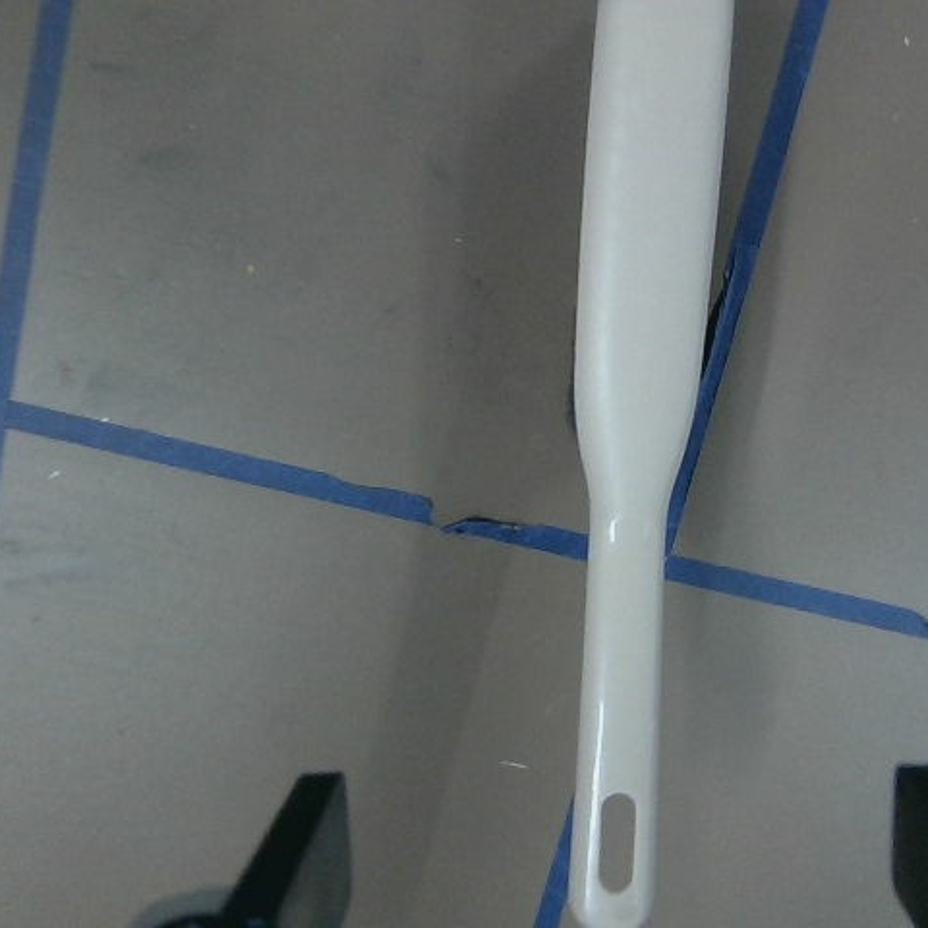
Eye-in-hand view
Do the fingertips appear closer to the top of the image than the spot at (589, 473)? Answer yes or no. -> No.
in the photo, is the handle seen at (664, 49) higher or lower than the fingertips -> The handle seen at (664, 49) is higher in the photo.
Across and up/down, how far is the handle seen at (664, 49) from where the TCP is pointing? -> Move 17 millimetres to the right and 157 millimetres up to align with the handle seen at (664, 49).
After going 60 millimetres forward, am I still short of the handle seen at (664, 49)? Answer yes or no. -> yes
